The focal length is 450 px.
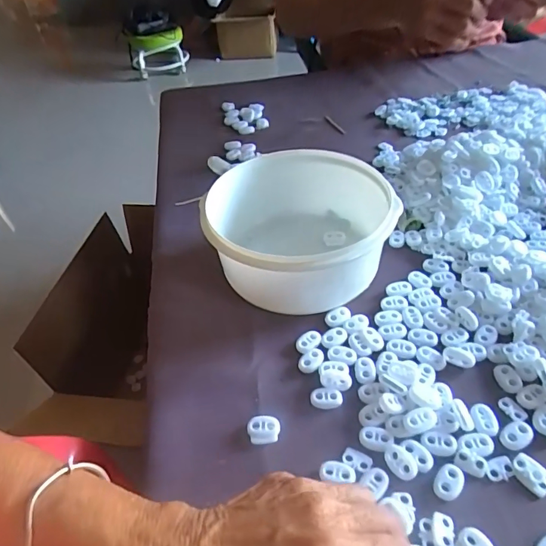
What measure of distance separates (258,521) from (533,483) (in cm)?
17.6

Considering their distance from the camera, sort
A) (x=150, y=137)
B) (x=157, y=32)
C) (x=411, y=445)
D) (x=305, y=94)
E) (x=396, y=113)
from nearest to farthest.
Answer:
(x=411, y=445) → (x=396, y=113) → (x=305, y=94) → (x=157, y=32) → (x=150, y=137)

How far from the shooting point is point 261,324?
38.1 cm

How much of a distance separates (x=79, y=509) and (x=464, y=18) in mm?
540

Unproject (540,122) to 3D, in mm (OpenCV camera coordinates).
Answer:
(293, -165, 489)

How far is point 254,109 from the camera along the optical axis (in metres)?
0.66

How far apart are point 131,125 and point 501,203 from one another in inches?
85.77

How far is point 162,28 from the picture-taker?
2.01 meters

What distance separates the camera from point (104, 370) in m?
0.91

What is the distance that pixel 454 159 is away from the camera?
1.514ft

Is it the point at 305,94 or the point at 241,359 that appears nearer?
the point at 241,359

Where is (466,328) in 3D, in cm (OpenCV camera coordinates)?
(15.2, 4.4, 35.3)

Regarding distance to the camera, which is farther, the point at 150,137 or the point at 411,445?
the point at 150,137

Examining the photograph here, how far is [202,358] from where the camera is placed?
0.36 m

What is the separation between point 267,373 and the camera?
347mm

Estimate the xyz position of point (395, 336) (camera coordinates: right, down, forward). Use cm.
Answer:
(9.7, 5.0, 35.5)

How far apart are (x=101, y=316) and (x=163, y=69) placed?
1.60 meters

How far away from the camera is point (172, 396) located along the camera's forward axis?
341 mm

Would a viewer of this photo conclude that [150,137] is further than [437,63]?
Yes

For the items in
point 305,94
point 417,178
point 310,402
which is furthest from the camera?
point 305,94

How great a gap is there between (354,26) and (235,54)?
160.6cm

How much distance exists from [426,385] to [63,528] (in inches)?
9.38

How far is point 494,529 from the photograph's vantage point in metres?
0.26
